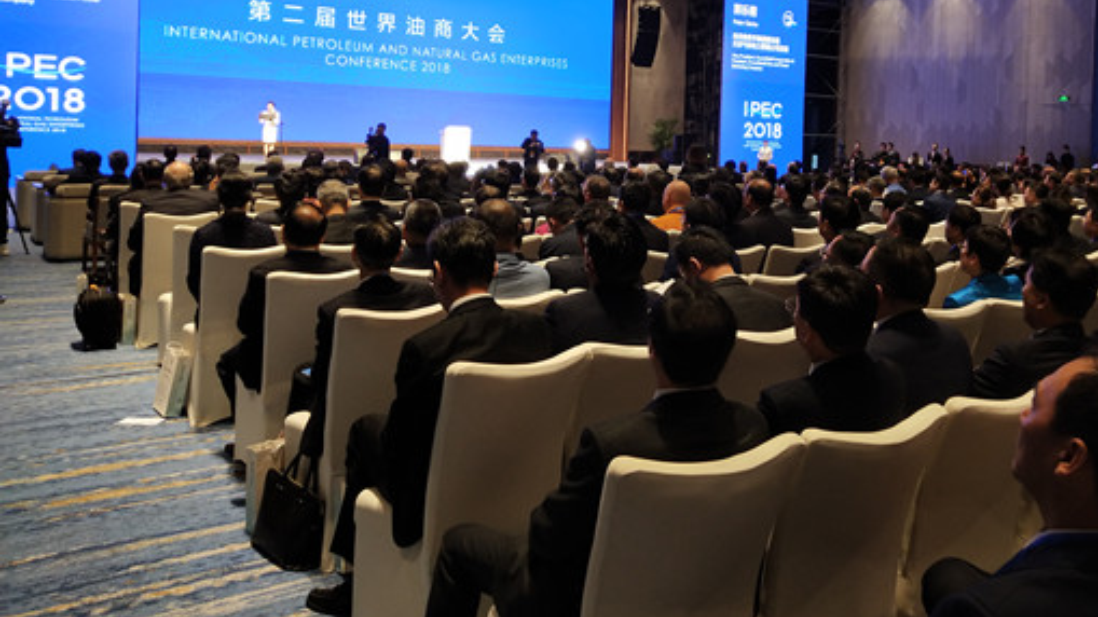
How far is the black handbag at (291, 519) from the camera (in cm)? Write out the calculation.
Opposite edges: (300, 452), (291, 571)
Real size ≈ 43.9 cm
Apparent size = sqrt((300 - 291)^2 + (571 - 452)^2) = 119 px
Focal length ≈ 1120 px
Depth = focal length * real size / apparent size = 1120 * 43.9 / 119 = 413.2 cm
